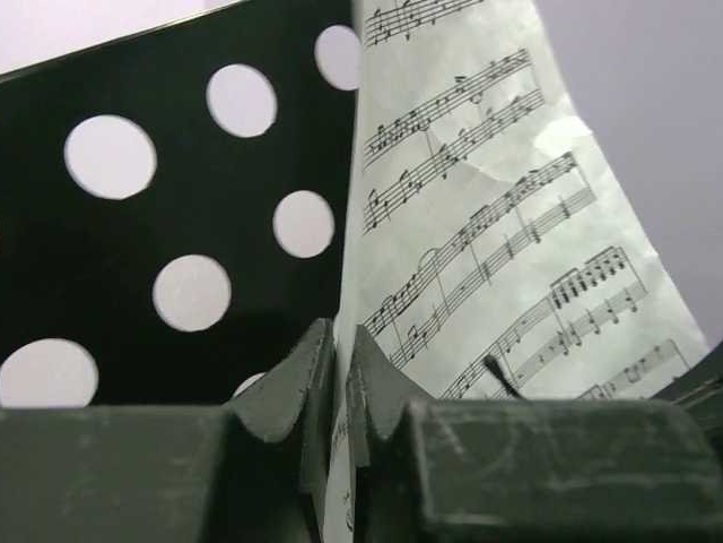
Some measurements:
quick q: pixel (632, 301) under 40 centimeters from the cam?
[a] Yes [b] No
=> a
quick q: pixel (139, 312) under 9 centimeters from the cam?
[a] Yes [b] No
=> b
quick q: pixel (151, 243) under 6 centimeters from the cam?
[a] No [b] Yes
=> a
